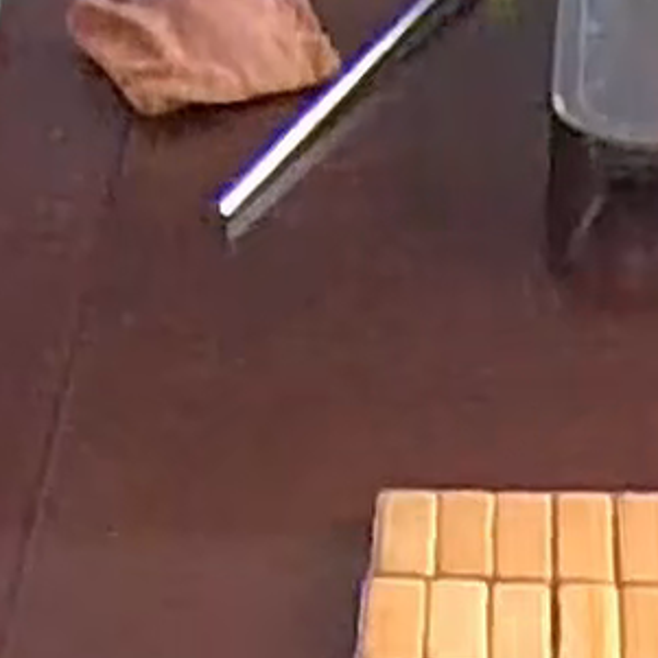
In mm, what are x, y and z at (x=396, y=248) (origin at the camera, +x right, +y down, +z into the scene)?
(31, -37, 772)

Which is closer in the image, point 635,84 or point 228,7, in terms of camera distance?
point 635,84

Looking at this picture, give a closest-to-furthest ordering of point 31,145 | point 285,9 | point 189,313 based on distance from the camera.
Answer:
point 189,313, point 31,145, point 285,9

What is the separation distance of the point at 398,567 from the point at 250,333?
164 mm

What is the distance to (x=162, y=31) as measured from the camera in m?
0.850

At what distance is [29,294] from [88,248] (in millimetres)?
37

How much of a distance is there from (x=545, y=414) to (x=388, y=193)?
0.129 m

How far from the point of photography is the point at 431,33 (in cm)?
85.8

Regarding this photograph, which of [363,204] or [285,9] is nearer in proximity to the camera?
[363,204]

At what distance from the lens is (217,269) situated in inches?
29.42

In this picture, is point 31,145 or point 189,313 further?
point 31,145

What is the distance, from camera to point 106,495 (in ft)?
2.122

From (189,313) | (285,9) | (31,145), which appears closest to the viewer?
(189,313)

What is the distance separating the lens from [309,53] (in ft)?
2.776

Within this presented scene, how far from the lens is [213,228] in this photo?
76.3cm

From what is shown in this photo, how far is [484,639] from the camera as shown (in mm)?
569

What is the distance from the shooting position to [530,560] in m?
0.592

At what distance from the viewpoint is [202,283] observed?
0.739 meters

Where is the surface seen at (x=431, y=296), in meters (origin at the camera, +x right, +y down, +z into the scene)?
(0.047, -0.015, 0.764)

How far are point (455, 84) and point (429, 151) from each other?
4.9 centimetres

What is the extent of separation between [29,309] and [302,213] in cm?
13.7

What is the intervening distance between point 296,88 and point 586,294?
0.579 ft

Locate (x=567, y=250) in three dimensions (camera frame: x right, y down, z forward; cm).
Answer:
(11.4, -3.8, 79.6)
